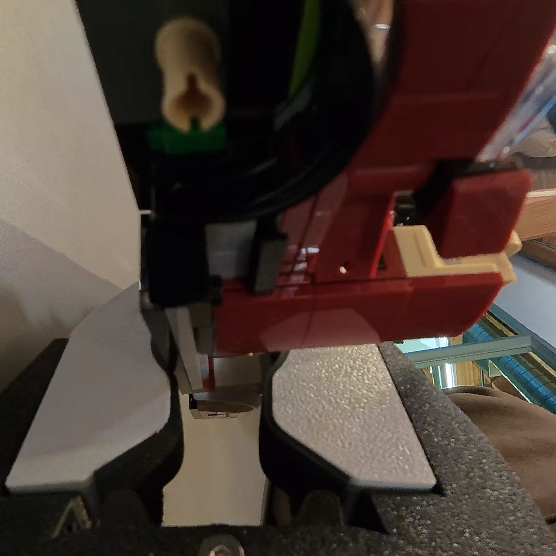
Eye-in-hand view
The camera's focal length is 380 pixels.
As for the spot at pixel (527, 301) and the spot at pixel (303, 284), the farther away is the spot at pixel (527, 301).
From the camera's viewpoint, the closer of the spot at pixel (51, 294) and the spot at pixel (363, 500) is the spot at pixel (363, 500).
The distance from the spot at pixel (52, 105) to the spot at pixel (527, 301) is 420.0 cm.
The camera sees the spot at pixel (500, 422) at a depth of 37.0 cm.
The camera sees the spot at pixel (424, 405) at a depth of 7.9 cm.
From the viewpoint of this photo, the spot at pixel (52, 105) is 14.5 cm away.
